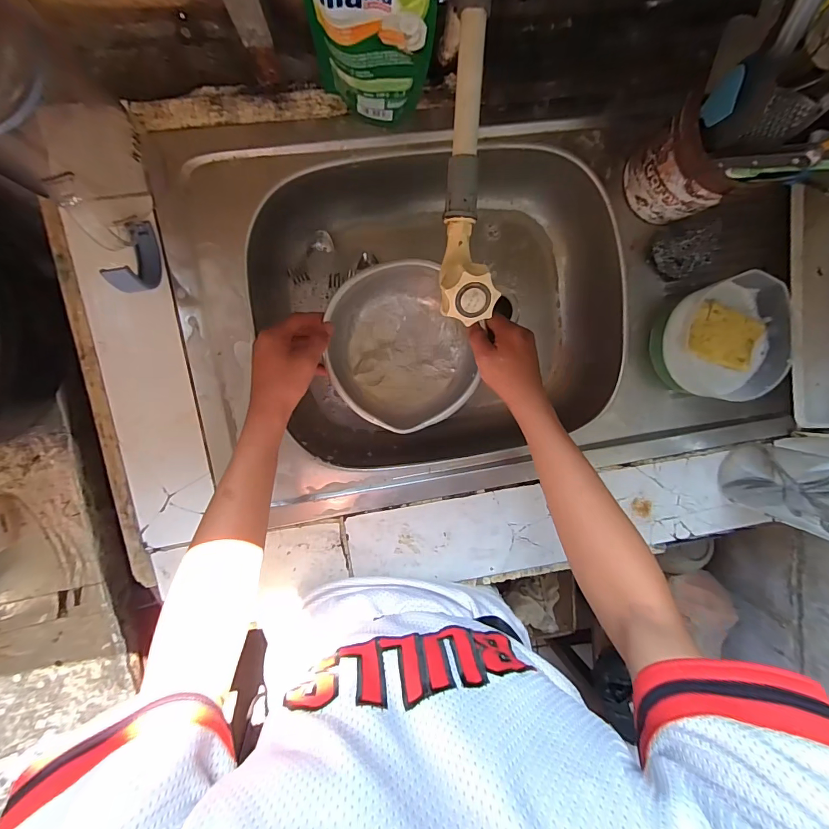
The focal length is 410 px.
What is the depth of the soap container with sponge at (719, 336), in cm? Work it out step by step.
Edges: (648, 341), (791, 341)
Physical span ≈ 18.0 cm
Apparent span = 791 - 648 = 143 px
Distance = focal length · physical span / apparent span = 410 · 18.0 / 143 = 51.6 cm
